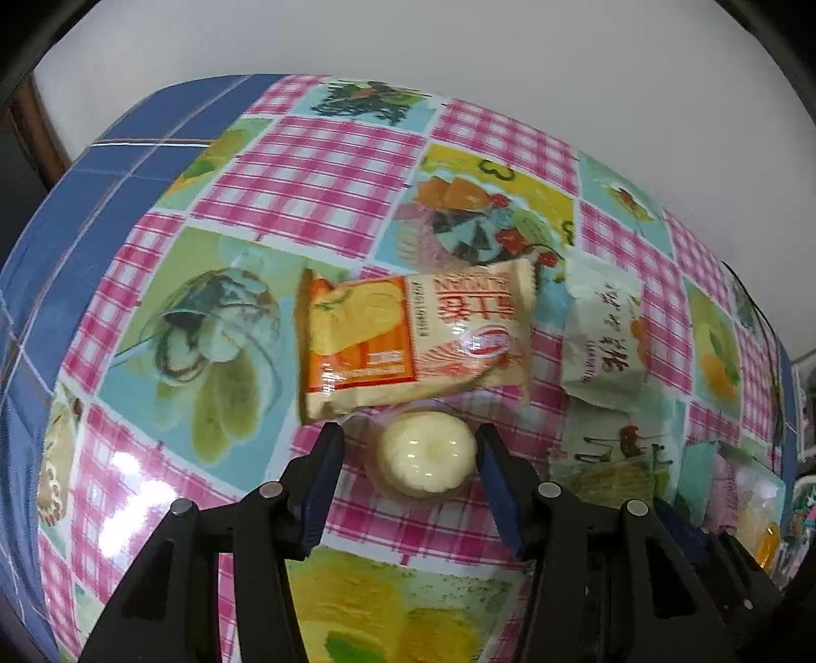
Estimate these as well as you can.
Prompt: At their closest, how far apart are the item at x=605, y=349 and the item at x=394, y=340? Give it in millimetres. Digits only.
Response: 27

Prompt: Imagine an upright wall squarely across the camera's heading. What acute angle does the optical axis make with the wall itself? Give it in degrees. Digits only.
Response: 22

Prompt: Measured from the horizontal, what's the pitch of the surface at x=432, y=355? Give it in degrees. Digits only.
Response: 15

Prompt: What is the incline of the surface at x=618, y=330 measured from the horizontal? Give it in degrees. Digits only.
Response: 3

